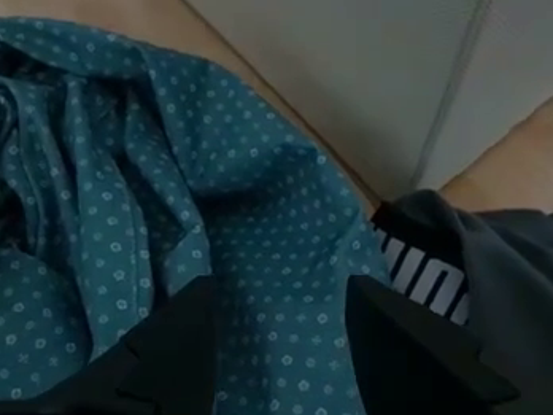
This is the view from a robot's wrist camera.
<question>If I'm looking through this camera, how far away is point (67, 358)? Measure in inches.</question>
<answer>Around 7.2 in.</answer>
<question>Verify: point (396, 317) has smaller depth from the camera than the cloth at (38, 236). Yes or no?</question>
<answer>Yes</answer>
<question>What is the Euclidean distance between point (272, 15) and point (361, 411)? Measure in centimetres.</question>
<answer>Roughly 20.6 cm in a straight line.</answer>
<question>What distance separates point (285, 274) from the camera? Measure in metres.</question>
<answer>Roughly 0.207 m.</answer>
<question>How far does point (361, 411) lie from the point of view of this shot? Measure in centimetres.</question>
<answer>Approximately 18.5 cm.</answer>
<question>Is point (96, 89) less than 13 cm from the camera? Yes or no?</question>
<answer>No</answer>
